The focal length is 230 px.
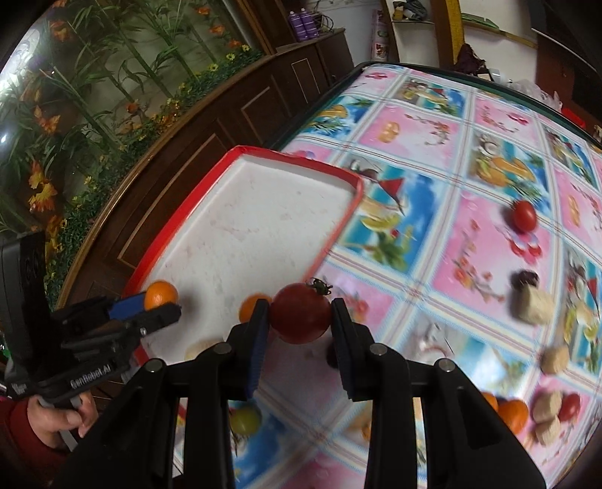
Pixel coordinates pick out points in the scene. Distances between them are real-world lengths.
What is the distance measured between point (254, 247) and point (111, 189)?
80.0 cm

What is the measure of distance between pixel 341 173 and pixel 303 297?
0.545ft

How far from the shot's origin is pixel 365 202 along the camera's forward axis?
23.9 cm

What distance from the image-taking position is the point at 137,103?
0.617m

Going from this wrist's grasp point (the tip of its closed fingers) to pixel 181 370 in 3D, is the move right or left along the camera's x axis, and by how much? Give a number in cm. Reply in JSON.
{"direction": "left", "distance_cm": 4.3}

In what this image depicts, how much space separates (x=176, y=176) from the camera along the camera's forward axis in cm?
82.7

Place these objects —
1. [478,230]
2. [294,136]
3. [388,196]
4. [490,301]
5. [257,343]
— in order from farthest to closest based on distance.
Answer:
[294,136] → [388,196] → [478,230] → [490,301] → [257,343]

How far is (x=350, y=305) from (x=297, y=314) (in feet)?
0.328

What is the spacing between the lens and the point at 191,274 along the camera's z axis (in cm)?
25.8

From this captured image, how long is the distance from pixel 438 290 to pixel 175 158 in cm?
95.7

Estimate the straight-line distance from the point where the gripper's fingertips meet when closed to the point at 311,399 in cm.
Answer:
9.5

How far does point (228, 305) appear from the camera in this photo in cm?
22.5

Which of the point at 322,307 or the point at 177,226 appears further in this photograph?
the point at 177,226

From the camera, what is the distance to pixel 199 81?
0.771 m

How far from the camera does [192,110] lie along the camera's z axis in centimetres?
75.5

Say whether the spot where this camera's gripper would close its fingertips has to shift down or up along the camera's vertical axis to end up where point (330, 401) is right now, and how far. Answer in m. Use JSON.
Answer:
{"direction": "down", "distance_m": 0.088}

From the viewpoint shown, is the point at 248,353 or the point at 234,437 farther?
the point at 234,437

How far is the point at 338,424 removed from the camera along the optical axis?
0.471 feet

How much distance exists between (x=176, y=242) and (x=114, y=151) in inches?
28.85

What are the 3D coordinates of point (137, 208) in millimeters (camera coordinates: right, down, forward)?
(-621, -151, 728)

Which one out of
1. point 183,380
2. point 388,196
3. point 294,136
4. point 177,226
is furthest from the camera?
point 294,136

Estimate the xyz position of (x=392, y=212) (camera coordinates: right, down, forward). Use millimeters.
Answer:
(96, -36, 221)

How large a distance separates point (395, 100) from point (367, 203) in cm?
23.3

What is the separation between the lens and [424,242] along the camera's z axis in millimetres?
194

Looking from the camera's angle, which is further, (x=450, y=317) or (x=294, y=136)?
(x=294, y=136)

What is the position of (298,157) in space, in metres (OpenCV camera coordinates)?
(0.000, -0.106, 0.255)

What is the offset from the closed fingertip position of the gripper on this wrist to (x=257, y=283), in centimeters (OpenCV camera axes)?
(-4.1, -0.2, 9.8)
